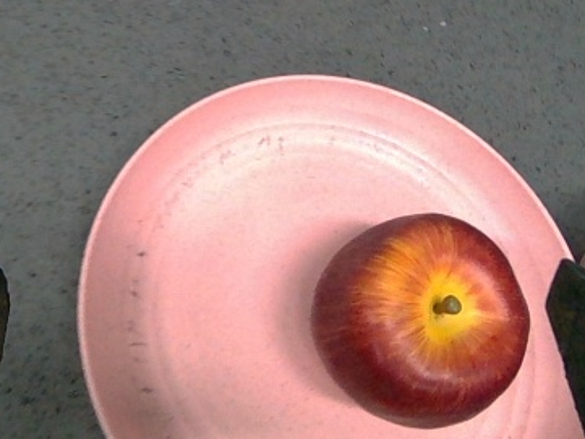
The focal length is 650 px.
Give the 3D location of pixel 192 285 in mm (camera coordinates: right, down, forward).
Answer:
(-45, 30, 290)

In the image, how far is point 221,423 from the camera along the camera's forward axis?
27.3 cm

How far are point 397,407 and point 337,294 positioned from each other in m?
0.044

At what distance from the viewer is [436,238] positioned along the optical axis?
24.7cm

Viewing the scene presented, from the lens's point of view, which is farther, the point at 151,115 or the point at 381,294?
the point at 151,115

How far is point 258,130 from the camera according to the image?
321 millimetres

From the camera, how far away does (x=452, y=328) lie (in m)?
0.240

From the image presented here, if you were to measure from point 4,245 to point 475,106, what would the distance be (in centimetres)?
26.8

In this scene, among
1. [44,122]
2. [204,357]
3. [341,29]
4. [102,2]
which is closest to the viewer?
[204,357]

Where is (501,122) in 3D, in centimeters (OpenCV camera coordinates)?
(11.9, -5.6, 38.4)

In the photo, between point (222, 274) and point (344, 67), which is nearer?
point (222, 274)

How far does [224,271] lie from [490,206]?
0.452 feet

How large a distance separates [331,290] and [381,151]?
4.32 inches

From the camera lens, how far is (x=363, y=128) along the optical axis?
335mm

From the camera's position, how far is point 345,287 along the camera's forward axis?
0.245 meters

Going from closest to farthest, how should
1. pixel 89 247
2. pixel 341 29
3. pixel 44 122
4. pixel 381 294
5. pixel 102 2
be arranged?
pixel 381 294, pixel 89 247, pixel 44 122, pixel 102 2, pixel 341 29

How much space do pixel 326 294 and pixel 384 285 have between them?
0.027 metres

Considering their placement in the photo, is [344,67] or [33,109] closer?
[33,109]

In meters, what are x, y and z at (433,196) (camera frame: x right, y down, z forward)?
(0.071, -0.012, 0.340)

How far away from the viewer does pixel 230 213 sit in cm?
30.9

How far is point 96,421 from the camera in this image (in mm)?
263

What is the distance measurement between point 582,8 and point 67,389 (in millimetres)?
397

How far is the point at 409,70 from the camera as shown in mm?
381
